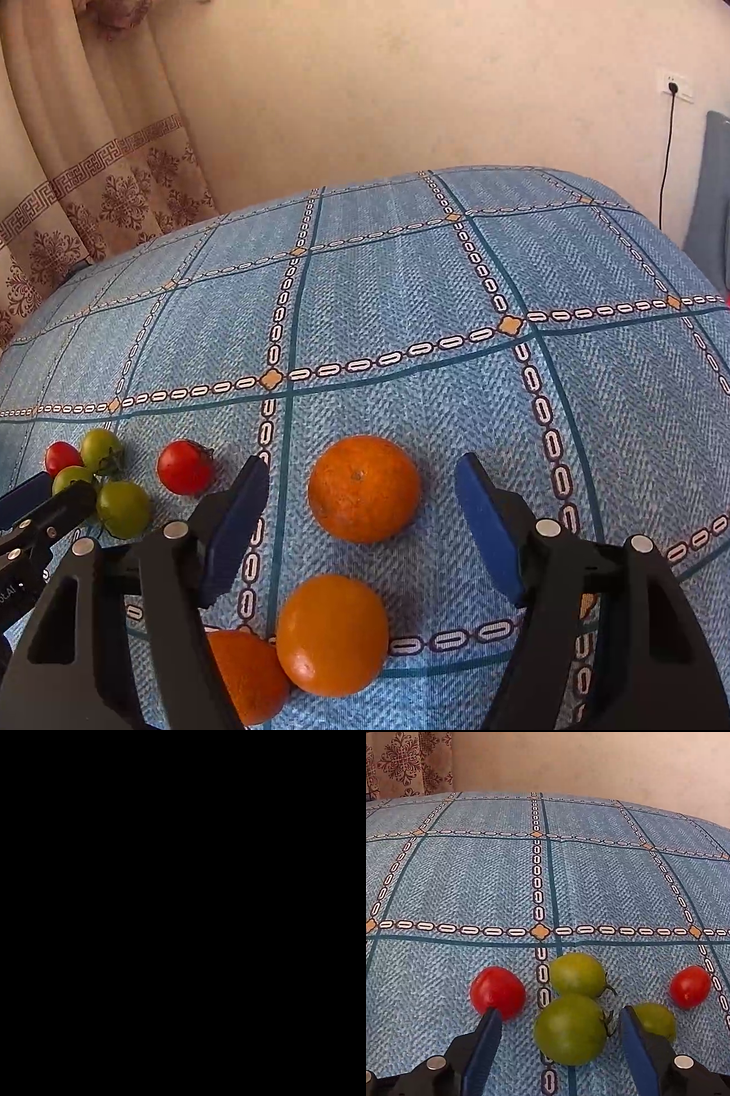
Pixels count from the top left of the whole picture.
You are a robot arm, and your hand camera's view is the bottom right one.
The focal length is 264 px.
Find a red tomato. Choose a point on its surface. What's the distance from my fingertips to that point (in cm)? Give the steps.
Where the fingertips would meet: at (557, 1015), depth ≈ 13.1 cm
Red tomato: at (497, 992), depth ≈ 12.6 cm
Forward = object depth − fingertip depth = 12.6 − 13.1 = -0.5 cm
Right of the fingertips ≈ -2.9 cm
Down from the fingertips ≈ -1.2 cm
Distance = √(forward² + right² + down²) = √((-0.5)² + (-2.9)² + (-1.2)²) = 3.2 cm
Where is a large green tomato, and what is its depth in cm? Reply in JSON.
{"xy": [570, 1030], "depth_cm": 11.3}
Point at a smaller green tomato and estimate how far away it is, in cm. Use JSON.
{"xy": [655, 1021], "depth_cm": 12.3}
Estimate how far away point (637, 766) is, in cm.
79.5
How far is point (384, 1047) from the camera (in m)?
0.114
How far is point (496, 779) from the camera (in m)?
0.832
